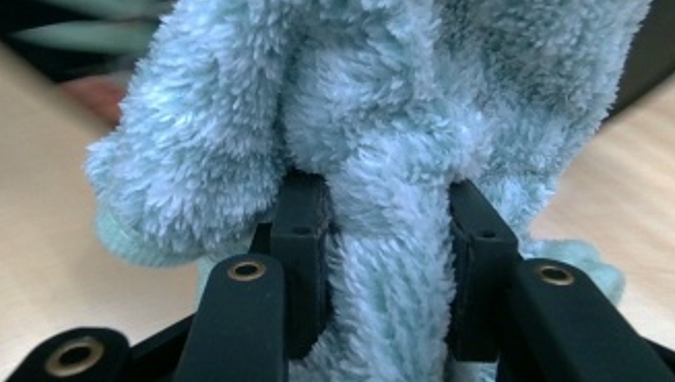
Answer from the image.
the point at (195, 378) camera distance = 51 millimetres
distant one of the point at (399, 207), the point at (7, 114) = the point at (7, 114)
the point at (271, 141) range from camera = 89 millimetres
